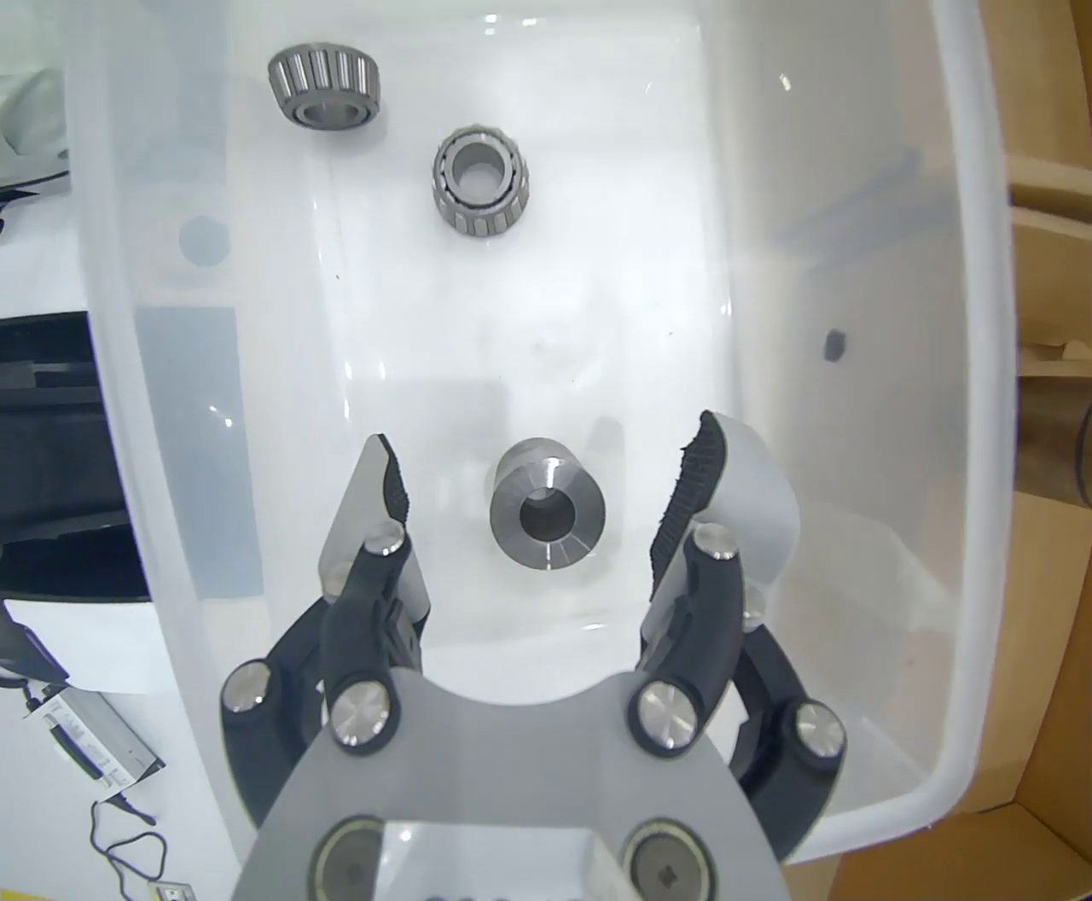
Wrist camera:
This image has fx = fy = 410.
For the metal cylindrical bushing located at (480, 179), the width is 4 centimetres.
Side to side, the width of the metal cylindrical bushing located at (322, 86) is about 4 centimetres.
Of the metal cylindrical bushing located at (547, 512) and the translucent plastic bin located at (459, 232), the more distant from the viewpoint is the translucent plastic bin.
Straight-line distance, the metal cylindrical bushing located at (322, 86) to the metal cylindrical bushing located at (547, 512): 16 centimetres.
